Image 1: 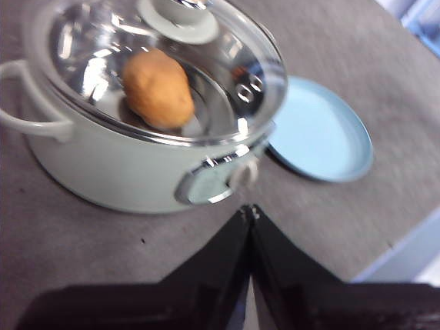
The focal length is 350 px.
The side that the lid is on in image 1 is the left.
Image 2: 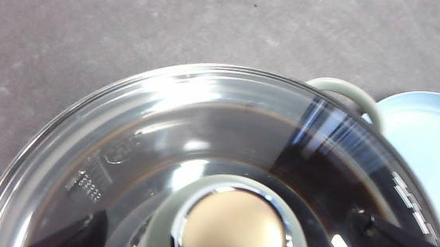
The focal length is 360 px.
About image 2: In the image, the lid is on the right.
